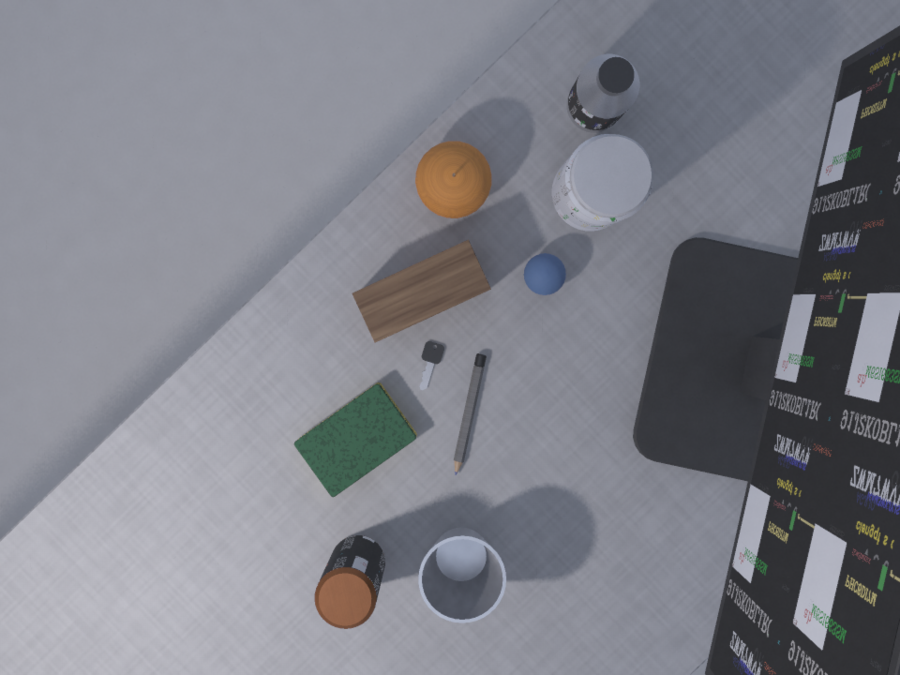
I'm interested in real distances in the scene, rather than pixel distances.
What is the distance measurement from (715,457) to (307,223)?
957 millimetres

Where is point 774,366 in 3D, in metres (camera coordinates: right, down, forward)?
(0.275, 0.024, 0.908)

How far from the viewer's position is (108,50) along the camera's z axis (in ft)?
5.844

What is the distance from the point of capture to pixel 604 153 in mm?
886

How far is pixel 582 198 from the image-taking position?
34.94 inches

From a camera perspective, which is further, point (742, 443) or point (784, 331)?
point (742, 443)

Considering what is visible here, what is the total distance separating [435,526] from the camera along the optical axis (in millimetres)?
1043

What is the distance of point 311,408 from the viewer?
1039 mm

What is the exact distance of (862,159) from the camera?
2.634 feet

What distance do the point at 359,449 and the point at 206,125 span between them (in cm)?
95.2

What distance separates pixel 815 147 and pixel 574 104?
24.5 centimetres

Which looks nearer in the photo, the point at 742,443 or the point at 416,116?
the point at 742,443

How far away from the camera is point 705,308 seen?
1026 millimetres

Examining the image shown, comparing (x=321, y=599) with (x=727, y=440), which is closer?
(x=321, y=599)

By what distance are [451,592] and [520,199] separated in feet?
1.248

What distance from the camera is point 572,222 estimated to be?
1.000 meters

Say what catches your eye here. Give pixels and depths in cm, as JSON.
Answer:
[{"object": "key", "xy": [430, 360], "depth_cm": 103.5}, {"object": "can", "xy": [351, 582], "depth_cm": 91.0}]

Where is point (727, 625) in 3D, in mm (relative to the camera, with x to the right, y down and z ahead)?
(229, 238, 884)
